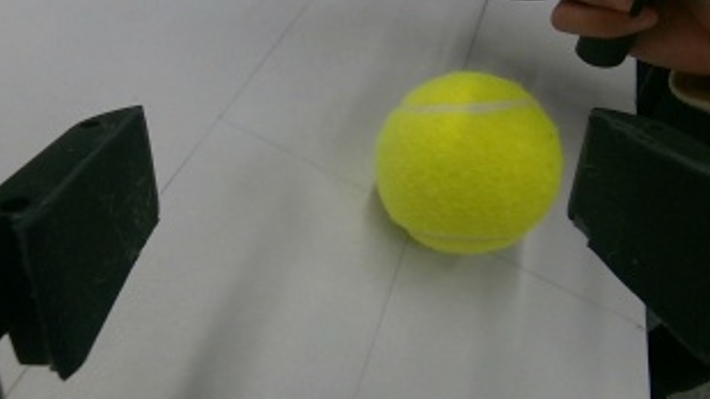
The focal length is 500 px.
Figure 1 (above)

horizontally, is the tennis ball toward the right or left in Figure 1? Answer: right
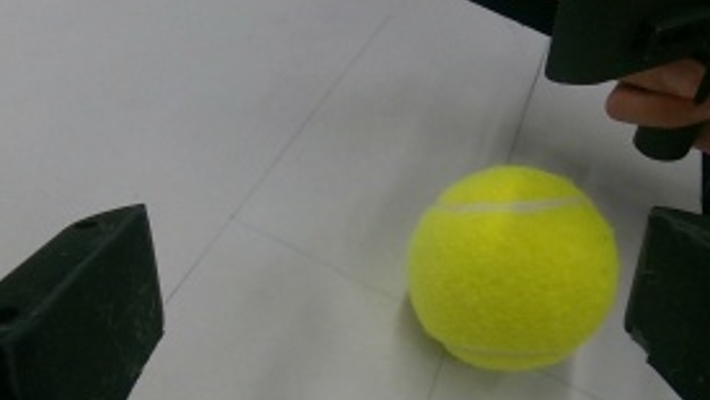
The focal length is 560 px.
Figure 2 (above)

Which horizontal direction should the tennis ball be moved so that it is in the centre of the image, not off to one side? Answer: left
